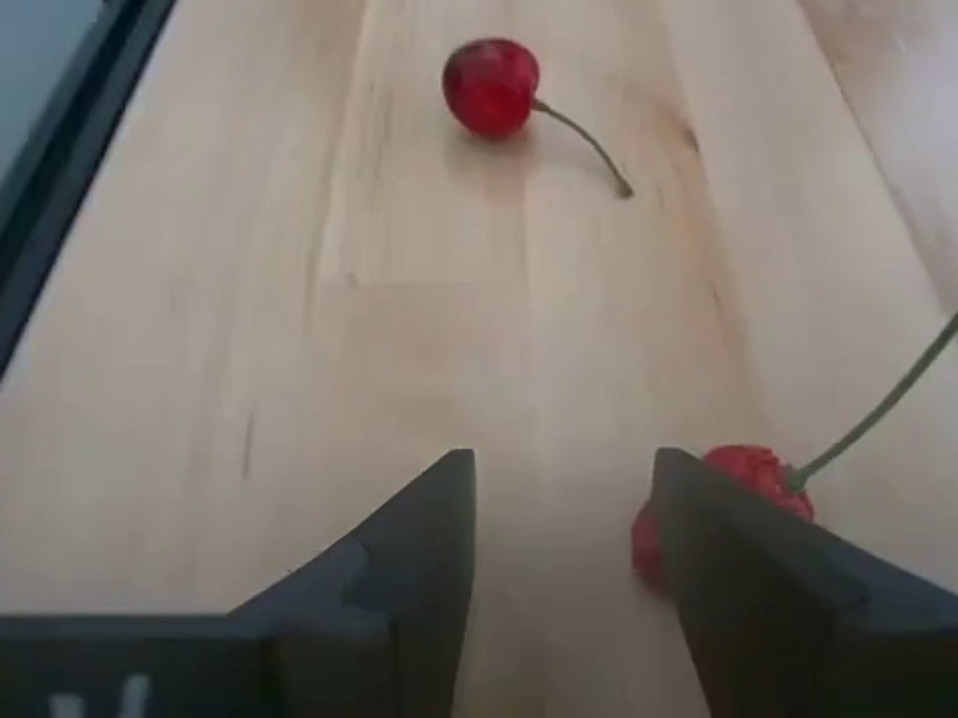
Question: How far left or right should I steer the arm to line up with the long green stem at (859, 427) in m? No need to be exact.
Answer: right 0.06 m

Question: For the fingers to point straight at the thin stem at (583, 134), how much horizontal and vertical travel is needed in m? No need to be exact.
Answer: right 0.01 m, up 0.05 m

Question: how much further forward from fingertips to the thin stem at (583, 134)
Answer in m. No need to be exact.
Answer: 0.08 m

